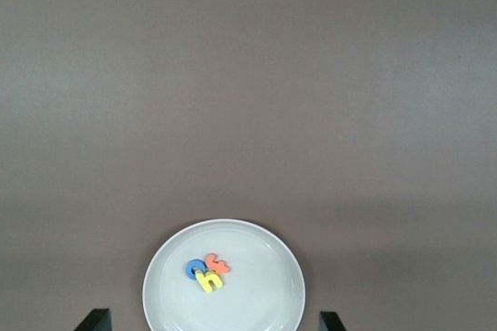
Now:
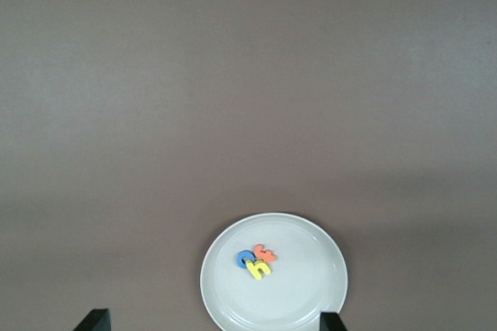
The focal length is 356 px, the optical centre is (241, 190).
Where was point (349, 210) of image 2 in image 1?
[311, 221]
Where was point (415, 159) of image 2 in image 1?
[382, 171]
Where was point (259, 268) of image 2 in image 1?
[209, 280]
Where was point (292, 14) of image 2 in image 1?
[261, 6]
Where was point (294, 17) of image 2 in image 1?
[264, 10]
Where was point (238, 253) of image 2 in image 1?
[188, 262]
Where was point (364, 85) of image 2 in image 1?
[333, 89]
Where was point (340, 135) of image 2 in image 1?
[305, 140]
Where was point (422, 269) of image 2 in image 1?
[384, 289]
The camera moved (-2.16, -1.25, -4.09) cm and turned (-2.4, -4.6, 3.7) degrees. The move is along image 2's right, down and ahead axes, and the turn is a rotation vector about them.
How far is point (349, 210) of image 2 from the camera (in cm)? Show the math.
Match in image 1: (311, 221)
Lens distortion: small
With the camera's turn undone = (311, 221) rotated by (2.4, 4.6, -3.7) degrees = (342, 201)
Disparity in y = 201 - 210 = -9 px, too small to triangulate
Estimated depth ~ 47.9 cm
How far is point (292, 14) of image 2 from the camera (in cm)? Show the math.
Match in image 1: (261, 6)
Lens distortion: small
With the camera's turn undone = (261, 6) rotated by (2.4, 4.6, -3.7) degrees = (278, -16)
Disparity in y = -16 - 14 = -30 px
Pixels from centre = -16 - 190 = -206 px
Depth = (focal length * move down - pixels from centre * move ahead) / disparity = (356 * (-1.25) - (-206) * (-4.09)) / (-30) = (-445 - 842.54) / (-30) = -1287.54 / (-30) = 42.9 cm
